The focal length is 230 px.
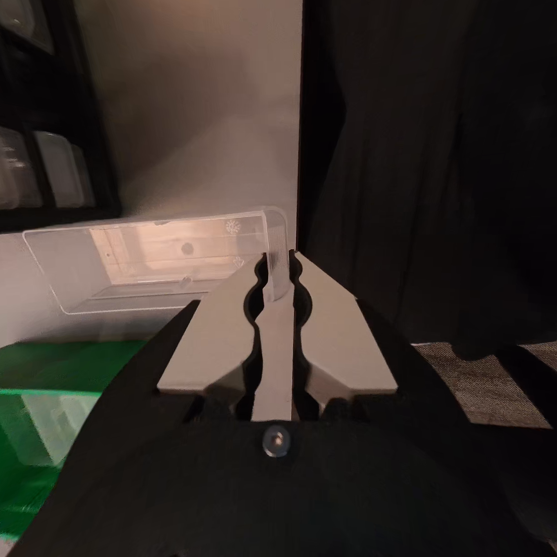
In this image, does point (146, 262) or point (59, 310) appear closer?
point (146, 262)

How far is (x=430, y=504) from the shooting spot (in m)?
0.041

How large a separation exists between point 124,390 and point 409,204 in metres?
0.238

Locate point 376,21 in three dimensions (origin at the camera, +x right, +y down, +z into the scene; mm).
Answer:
(75, -197, 179)

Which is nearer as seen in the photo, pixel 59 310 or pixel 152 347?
pixel 152 347

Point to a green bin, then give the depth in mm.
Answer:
(54, 392), 194 mm

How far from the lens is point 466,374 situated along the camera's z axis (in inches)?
38.39

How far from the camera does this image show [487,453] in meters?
0.168

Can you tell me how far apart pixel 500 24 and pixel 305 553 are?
11.13 inches

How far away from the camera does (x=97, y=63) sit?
0.210m

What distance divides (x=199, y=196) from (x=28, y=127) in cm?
12.5

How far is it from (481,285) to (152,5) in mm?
370

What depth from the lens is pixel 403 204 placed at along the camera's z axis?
212 mm

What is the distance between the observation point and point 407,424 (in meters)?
0.055

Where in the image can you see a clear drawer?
(150, 262)

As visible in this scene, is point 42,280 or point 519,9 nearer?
point 519,9

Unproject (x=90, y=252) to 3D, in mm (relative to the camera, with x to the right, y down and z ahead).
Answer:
(-189, -26, 236)

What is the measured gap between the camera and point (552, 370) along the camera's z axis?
0.273m

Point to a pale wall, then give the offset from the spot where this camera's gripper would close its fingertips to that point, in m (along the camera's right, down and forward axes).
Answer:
[195, 120], offset (-0.076, -0.129, 0.062)

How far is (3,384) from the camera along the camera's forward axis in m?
0.211
